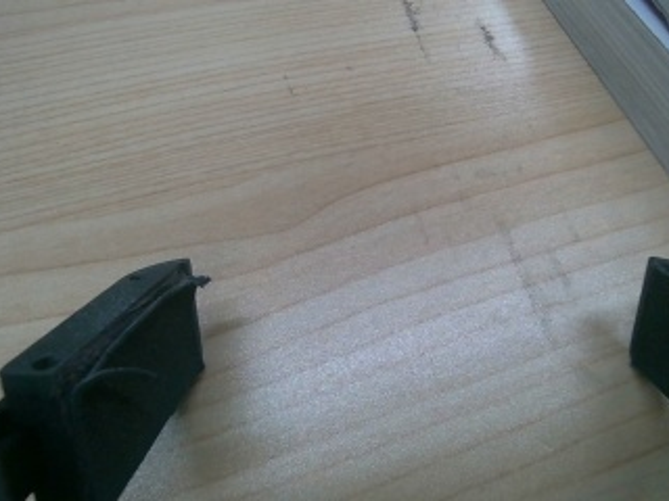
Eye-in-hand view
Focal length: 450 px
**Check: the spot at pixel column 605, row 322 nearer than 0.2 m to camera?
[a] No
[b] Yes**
[b]

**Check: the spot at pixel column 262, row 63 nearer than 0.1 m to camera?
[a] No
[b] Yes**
[a]

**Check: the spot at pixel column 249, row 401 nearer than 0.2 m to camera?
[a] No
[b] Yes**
[b]

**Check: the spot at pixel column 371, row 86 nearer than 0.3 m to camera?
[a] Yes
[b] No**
[a]

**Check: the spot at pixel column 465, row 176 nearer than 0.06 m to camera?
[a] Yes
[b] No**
[b]

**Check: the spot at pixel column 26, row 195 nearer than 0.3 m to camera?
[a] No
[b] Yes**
[b]

